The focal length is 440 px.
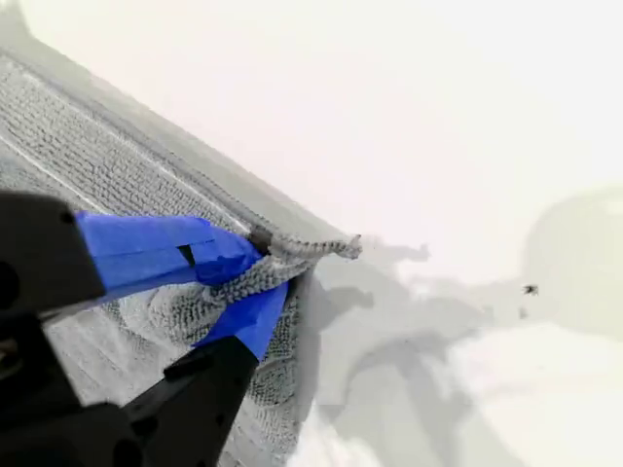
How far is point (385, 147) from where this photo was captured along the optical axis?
15.0 cm

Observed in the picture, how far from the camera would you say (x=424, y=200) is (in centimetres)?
15.0

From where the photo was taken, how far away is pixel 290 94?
158 millimetres

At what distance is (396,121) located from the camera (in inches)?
5.76

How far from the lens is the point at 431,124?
0.467 ft

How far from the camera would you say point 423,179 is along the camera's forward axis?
0.148 m

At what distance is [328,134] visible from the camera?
15.6 cm
